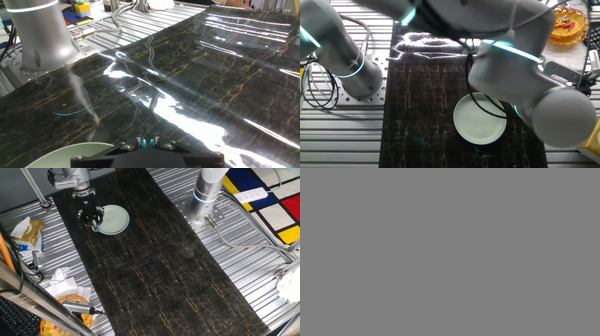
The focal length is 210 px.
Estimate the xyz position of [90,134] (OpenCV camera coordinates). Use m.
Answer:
(-0.104, 0.088, 0.378)

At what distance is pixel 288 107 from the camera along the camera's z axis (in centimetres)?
38.8

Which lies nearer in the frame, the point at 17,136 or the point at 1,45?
the point at 17,136

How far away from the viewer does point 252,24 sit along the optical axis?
0.743m

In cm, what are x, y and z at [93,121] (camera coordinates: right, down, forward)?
(-10.7, 7.2, 40.3)

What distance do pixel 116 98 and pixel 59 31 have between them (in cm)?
26.4

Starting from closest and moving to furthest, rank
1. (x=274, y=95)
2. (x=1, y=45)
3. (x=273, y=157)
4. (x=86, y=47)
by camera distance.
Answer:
(x=273, y=157), (x=274, y=95), (x=86, y=47), (x=1, y=45)

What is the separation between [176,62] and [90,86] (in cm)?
22.9

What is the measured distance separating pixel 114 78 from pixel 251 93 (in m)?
0.309

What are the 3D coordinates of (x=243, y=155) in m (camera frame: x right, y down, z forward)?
(0.138, 0.105, 0.315)

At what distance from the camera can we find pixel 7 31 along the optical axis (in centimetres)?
119.9

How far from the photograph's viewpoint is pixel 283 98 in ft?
1.345

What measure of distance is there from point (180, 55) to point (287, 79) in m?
0.262

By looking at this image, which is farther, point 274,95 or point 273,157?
point 274,95

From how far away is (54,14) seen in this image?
548mm

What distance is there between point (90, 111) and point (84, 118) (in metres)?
0.021

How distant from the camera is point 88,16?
129.8 cm

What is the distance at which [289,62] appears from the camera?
1.695 feet

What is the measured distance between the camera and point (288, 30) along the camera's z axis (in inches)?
26.40

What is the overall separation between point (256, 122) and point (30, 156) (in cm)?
37.8

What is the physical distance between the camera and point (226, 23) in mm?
772

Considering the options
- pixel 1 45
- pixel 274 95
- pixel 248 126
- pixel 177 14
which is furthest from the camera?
pixel 1 45
